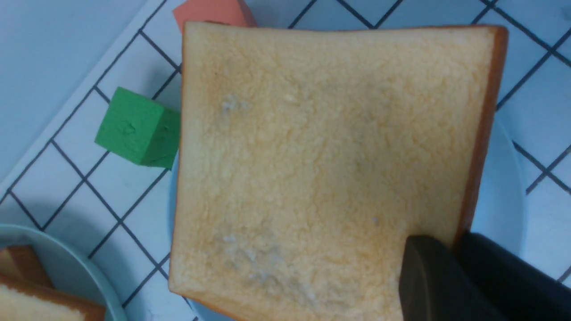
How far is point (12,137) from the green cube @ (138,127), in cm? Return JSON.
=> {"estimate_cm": 13.5}
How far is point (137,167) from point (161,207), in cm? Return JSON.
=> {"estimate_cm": 3.3}
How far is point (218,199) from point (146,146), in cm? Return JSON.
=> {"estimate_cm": 10.9}
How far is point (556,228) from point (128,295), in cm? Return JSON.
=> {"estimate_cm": 25.1}
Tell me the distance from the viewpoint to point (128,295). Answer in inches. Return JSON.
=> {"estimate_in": 10.3}
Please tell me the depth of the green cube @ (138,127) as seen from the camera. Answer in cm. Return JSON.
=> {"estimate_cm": 23.2}
